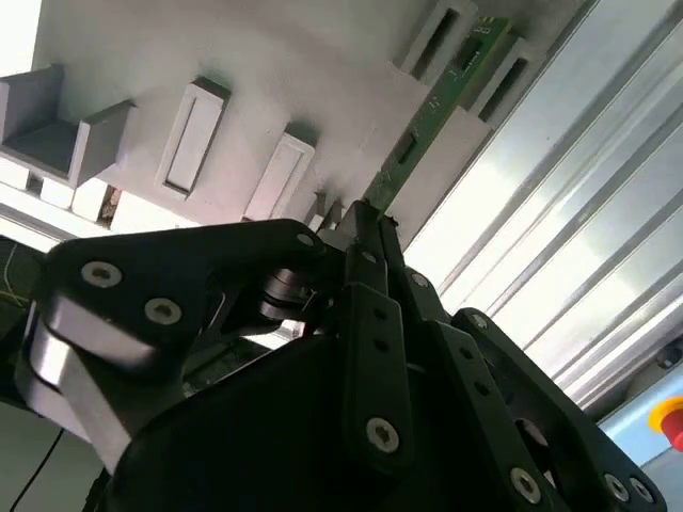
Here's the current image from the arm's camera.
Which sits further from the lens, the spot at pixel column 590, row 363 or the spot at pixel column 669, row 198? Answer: the spot at pixel column 590, row 363
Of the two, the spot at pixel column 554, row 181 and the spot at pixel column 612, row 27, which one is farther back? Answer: the spot at pixel column 554, row 181
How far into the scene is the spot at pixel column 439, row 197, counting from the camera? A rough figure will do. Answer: 233 mm
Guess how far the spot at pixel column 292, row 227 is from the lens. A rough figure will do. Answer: 122 mm
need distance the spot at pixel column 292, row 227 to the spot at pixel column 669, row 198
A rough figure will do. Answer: 233 mm
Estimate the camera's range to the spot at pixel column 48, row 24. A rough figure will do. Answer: 188 mm
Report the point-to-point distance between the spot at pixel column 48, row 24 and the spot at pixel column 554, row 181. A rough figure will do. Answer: 261 mm
